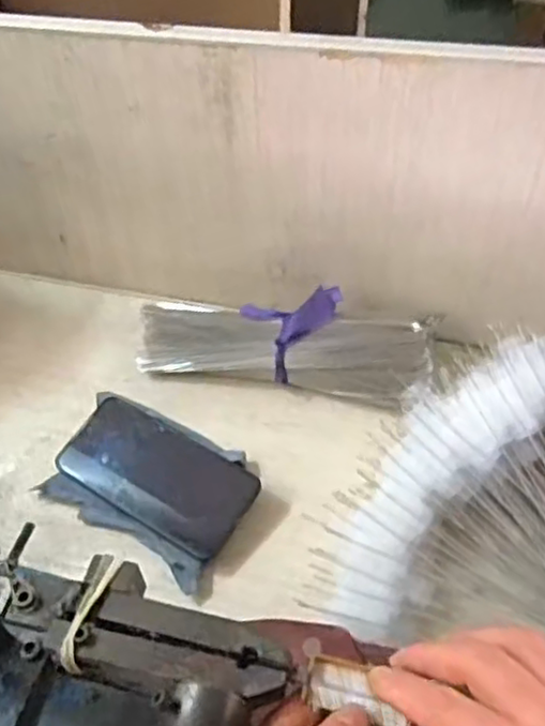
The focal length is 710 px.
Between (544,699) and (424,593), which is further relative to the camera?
(424,593)

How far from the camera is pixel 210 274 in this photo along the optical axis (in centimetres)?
69.3

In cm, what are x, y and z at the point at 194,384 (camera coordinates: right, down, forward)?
(-7.2, 2.0, 64.2)

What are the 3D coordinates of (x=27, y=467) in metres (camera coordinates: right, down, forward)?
(-0.208, 0.088, 0.595)

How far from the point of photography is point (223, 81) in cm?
53.6

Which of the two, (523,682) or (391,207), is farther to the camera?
(391,207)

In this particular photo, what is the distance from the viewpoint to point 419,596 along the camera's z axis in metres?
0.49

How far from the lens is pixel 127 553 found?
536mm

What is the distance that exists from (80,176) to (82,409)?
21.2 cm

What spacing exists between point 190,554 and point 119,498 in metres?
0.08

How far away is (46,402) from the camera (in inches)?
25.07

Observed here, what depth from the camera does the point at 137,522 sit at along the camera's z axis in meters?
0.55

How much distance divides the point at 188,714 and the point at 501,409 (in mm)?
299

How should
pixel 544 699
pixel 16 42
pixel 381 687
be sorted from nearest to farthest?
pixel 544 699 → pixel 381 687 → pixel 16 42

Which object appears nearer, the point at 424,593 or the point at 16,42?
the point at 424,593

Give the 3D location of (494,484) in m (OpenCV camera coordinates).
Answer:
(0.156, 0.086, 0.505)

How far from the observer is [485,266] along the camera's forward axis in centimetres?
60.3

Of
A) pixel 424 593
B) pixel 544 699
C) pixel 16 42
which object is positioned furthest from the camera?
pixel 16 42

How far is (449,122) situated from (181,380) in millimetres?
312

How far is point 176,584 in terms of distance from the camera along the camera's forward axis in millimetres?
516

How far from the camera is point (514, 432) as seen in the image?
0.50m

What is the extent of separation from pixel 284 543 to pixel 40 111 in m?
0.41

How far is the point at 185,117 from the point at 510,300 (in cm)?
31.4
